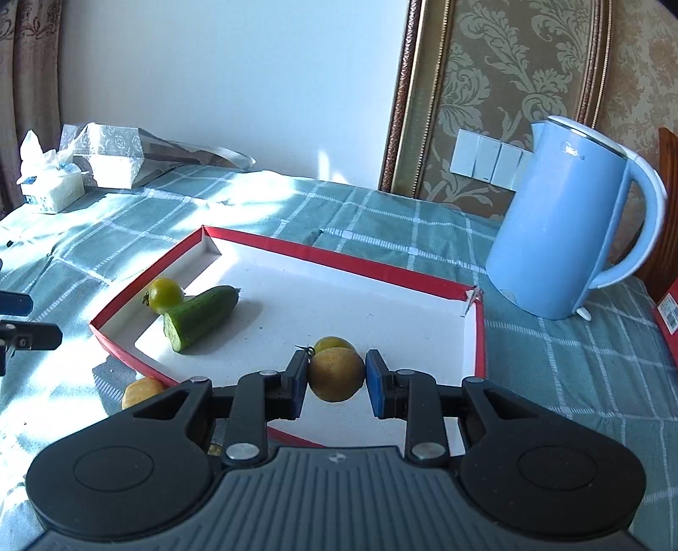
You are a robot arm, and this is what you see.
does the camera sit more than 8 inches from the spot at pixel x=261, y=305
Answer yes or no.
Answer: yes
What's the camera's distance to the spot at pixel x=110, y=198? Tell me briefly.
Answer: Its depth is about 18.4 inches.
depth from camera for the spot at pixel x=190, y=284
Tell me briefly.
Answer: The camera is 12.3 inches from the spot at pixel x=190, y=284.
How do the spot at pixel x=182, y=90 and the spot at pixel x=514, y=59 compare, which is closer to the camera? Tell me briefly.
Answer: It looks like the spot at pixel x=514, y=59 is nearer.
